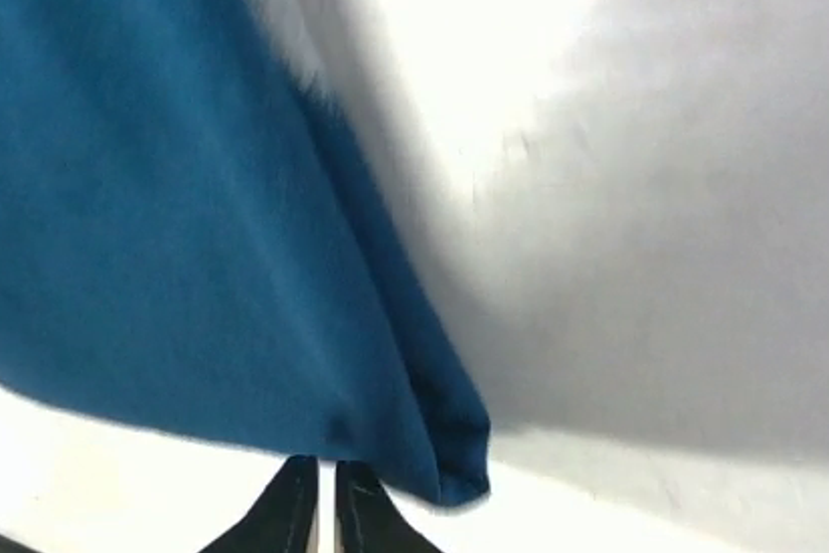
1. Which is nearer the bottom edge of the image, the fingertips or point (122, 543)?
Point (122, 543).
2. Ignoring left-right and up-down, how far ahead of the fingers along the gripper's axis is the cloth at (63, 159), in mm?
25 mm.
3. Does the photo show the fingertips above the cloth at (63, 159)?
No.
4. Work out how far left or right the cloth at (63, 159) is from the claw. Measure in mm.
Left by 41 mm.
